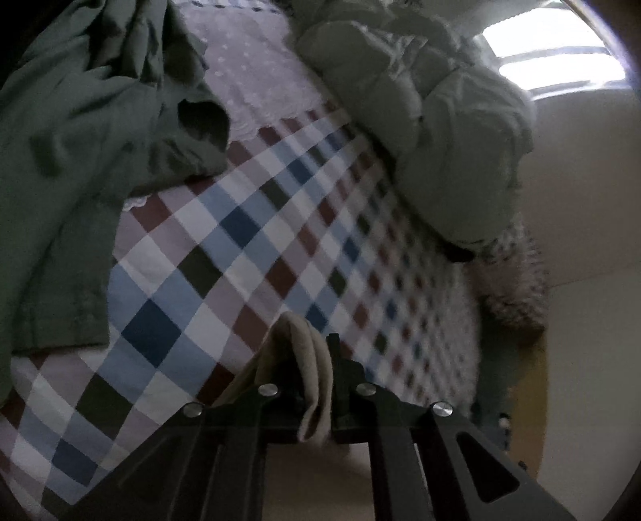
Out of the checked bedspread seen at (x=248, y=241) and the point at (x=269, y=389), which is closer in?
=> point at (x=269, y=389)
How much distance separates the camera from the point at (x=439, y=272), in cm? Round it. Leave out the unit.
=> 46
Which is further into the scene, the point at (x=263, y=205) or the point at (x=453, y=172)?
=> point at (x=453, y=172)
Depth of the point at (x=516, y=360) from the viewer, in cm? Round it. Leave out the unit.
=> 86
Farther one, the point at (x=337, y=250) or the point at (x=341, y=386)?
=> point at (x=337, y=250)
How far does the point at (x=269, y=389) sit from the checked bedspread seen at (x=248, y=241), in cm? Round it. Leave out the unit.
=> 11
